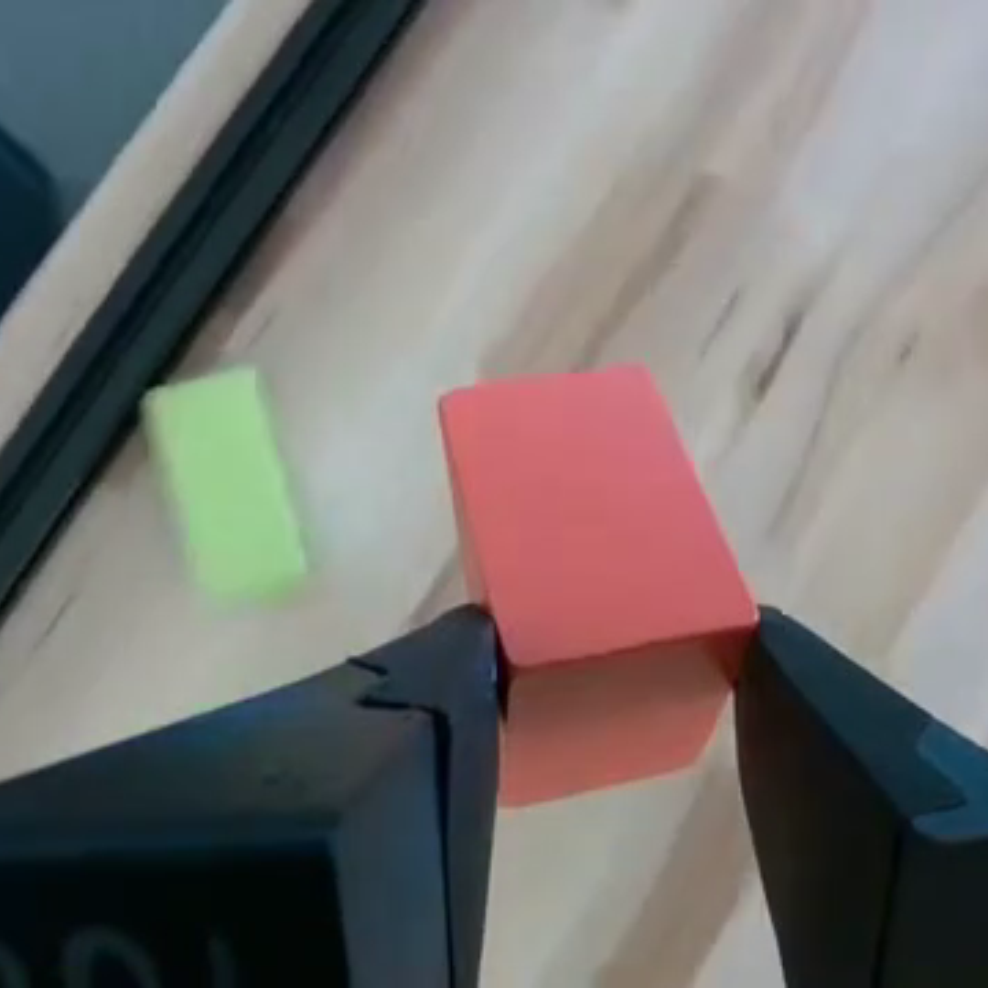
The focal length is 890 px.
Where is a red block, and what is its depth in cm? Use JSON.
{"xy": [588, 553], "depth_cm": 10.7}
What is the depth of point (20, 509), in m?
0.233
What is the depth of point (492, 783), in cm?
9.5
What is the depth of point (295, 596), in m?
0.251
